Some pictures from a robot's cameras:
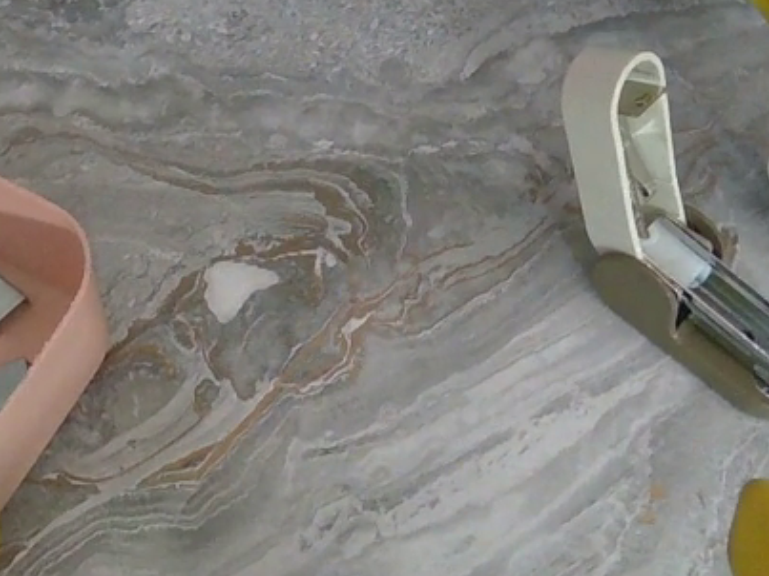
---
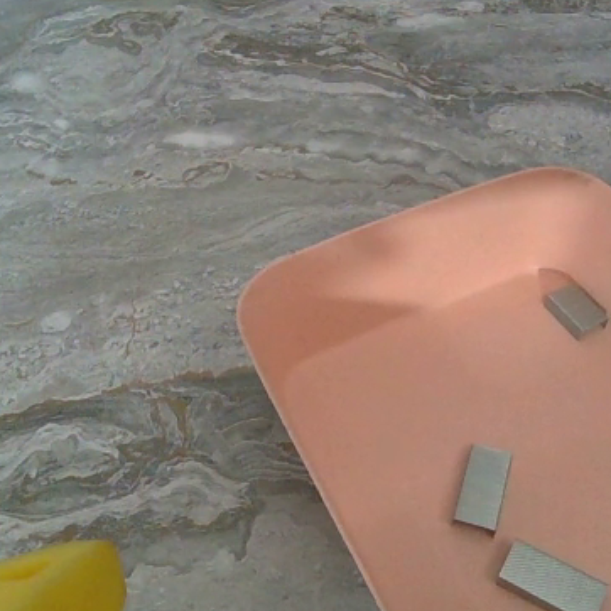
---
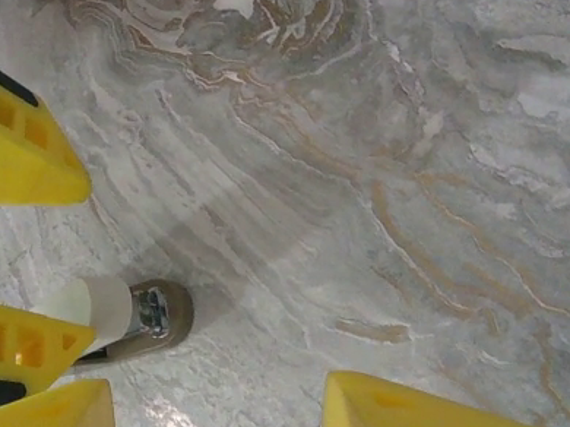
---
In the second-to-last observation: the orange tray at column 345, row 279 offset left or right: Left 0.016 meters.
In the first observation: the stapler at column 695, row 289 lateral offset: Right 0.090 meters.
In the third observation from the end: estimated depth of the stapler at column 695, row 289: 0.200 meters.
